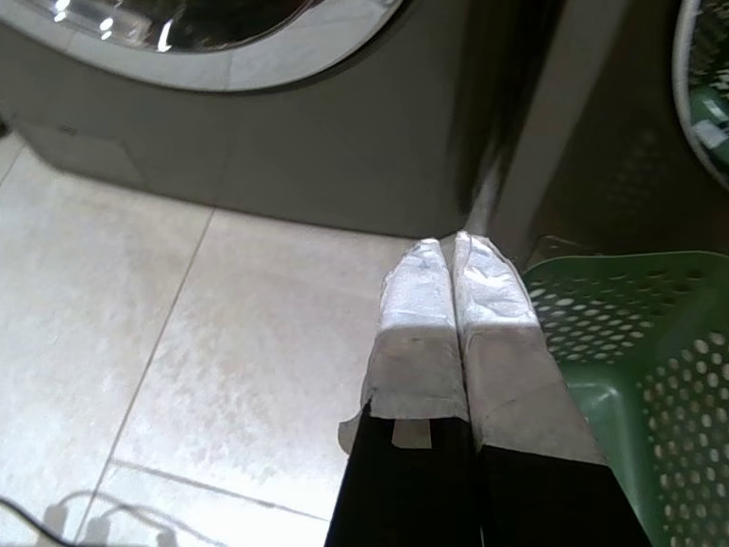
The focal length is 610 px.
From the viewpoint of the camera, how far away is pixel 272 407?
0.82 m

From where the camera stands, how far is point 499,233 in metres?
0.81

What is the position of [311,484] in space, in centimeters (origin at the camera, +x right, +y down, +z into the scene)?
(-7.0, 27.0, 77.7)

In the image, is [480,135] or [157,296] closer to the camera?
[480,135]

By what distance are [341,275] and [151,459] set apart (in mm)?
353

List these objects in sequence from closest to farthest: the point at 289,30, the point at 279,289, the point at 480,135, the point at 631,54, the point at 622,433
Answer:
the point at 631,54 → the point at 289,30 → the point at 480,135 → the point at 622,433 → the point at 279,289

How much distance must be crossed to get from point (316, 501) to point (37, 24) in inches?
24.28

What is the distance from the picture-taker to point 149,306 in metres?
0.88

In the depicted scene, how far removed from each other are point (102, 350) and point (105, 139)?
0.943 feet

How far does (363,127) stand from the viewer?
2.194 ft

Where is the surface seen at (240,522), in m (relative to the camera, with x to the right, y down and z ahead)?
(-0.156, 0.310, 0.757)

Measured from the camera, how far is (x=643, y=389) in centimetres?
76.0

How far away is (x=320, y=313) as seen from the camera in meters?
0.87

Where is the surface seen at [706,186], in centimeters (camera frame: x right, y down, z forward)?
(32.4, -8.3, 55.9)

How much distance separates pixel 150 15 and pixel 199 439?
1.674ft

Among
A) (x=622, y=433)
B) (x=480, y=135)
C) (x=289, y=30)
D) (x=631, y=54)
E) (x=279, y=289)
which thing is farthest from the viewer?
(x=279, y=289)

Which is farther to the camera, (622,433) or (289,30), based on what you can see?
(622,433)

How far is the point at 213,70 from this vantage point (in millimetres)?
618

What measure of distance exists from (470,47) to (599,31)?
0.12 m

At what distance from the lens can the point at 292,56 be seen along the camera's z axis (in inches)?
22.94

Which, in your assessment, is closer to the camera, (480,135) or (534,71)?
(534,71)

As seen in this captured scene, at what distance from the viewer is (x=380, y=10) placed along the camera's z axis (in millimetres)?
513

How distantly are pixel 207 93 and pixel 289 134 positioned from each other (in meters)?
0.10
